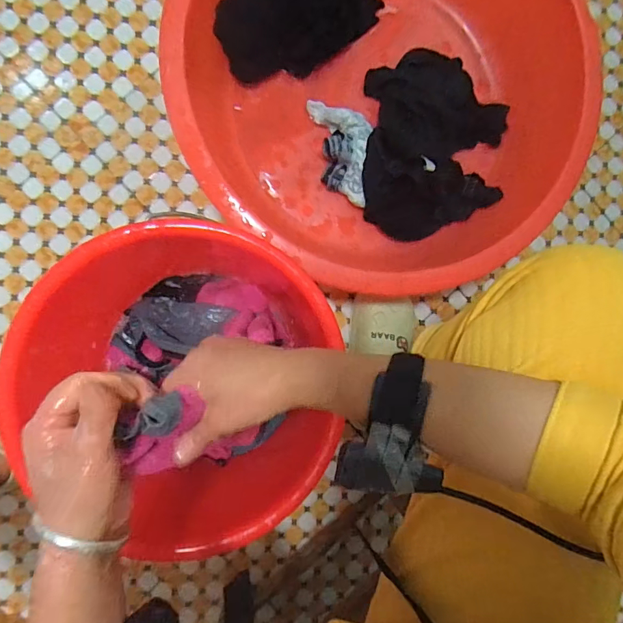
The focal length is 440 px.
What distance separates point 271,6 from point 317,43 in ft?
0.291

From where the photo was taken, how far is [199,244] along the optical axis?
625 millimetres

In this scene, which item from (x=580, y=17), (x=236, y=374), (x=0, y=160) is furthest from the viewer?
(x=0, y=160)

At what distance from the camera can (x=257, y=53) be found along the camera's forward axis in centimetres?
68.1

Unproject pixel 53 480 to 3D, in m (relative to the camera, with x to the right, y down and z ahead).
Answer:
(-0.153, 0.100, 0.259)

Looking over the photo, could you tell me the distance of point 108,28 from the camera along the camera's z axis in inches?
27.36

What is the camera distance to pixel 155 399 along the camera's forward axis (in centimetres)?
29.8

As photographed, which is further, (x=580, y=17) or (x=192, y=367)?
(x=580, y=17)

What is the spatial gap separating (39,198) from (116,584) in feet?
1.959

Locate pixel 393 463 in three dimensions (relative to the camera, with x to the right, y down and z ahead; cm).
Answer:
(5.6, 10.4, 29.7)

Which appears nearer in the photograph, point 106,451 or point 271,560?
point 106,451

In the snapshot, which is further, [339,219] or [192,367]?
[339,219]

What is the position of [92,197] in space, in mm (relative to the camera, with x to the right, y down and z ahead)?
(-342, -178, 682)

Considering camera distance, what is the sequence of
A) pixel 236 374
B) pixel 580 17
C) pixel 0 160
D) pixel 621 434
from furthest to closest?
1. pixel 0 160
2. pixel 580 17
3. pixel 236 374
4. pixel 621 434

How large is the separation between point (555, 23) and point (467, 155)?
0.712 ft

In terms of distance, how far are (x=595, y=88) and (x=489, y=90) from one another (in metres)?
0.179

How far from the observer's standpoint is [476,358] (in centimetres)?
36.4

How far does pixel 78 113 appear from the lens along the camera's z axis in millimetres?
679

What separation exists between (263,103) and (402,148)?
0.784 feet

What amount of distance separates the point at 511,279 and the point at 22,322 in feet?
1.407

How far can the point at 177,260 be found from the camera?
0.614 meters

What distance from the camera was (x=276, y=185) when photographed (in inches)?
27.85

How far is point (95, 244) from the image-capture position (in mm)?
404
